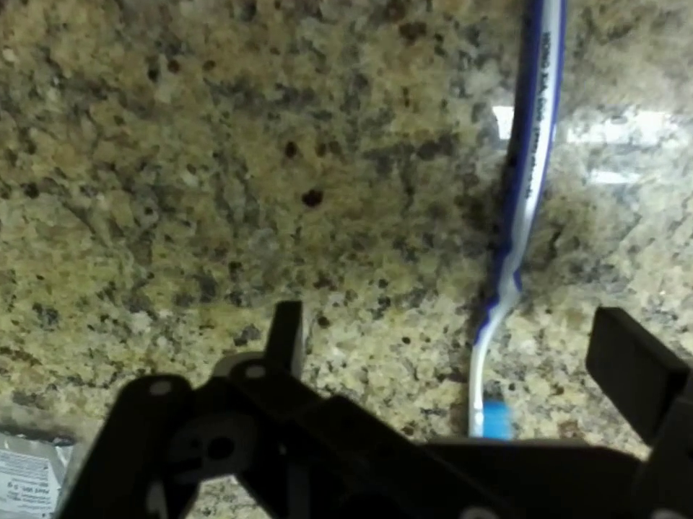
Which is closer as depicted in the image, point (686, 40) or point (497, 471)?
point (497, 471)

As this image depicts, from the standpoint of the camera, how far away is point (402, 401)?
202mm

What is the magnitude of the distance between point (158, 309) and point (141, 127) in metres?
0.066

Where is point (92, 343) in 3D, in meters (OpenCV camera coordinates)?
(-0.098, 0.033, 0.206)

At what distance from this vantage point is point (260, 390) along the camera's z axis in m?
0.109

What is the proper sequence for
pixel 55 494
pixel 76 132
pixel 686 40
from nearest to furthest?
1. pixel 686 40
2. pixel 76 132
3. pixel 55 494

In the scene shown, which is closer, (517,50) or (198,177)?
(517,50)

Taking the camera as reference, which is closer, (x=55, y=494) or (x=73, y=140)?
(x=73, y=140)

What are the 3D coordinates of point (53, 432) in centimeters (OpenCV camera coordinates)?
(-12.6, 7.4, 22.8)

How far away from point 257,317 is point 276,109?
75 mm

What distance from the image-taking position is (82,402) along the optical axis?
21.9 centimetres

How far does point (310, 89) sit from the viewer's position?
0.159 metres

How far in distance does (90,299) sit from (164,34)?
100mm

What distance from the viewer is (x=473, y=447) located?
9.5 cm

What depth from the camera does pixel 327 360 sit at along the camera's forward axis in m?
0.198

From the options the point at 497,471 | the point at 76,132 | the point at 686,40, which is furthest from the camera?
the point at 76,132

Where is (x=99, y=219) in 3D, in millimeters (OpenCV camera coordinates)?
(-85, -14, 183)

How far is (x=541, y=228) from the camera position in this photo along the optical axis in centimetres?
17.0

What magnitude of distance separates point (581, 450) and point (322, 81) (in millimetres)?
119

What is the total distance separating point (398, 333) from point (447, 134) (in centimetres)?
7.2

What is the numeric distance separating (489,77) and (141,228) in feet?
0.405

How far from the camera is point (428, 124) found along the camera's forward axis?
0.524ft

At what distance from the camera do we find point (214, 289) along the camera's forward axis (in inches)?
7.50
